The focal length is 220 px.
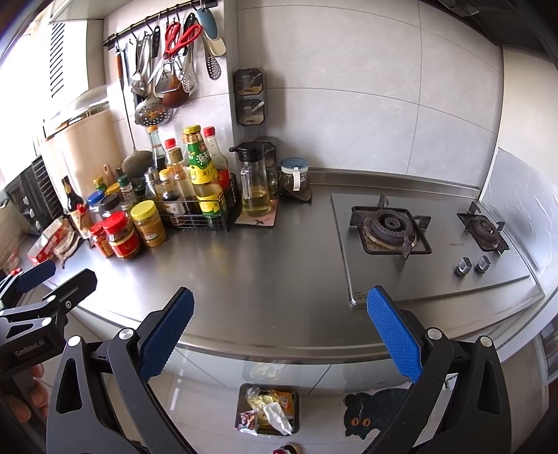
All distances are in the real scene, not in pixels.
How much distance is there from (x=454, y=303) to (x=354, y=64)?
27.46 inches

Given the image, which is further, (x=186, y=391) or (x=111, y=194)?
(x=186, y=391)

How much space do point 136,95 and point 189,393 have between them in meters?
1.290

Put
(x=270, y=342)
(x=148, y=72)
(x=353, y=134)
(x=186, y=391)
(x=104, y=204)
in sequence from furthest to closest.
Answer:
(x=186, y=391)
(x=353, y=134)
(x=104, y=204)
(x=148, y=72)
(x=270, y=342)

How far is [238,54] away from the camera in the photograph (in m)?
0.480

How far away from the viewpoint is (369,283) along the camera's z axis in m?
0.390

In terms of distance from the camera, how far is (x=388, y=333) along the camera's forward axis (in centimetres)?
8.0

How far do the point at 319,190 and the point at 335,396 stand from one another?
0.966 meters

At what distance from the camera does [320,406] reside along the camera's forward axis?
0.758m

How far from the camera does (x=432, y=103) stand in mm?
505

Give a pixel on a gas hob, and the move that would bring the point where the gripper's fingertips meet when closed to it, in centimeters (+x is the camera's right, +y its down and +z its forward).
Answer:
[419,244], offset (35.9, 0.3, 33.5)

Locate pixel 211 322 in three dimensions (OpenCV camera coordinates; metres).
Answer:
(-0.121, 0.168, 0.347)

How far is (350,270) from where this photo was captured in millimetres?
419

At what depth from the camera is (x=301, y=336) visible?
326 mm

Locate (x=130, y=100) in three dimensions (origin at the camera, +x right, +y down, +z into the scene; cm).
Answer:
(-44.9, -39.1, 44.8)

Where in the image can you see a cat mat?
(370,412)

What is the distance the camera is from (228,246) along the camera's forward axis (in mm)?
506

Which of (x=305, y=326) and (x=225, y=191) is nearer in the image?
(x=305, y=326)

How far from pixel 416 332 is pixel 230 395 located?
3.694 feet
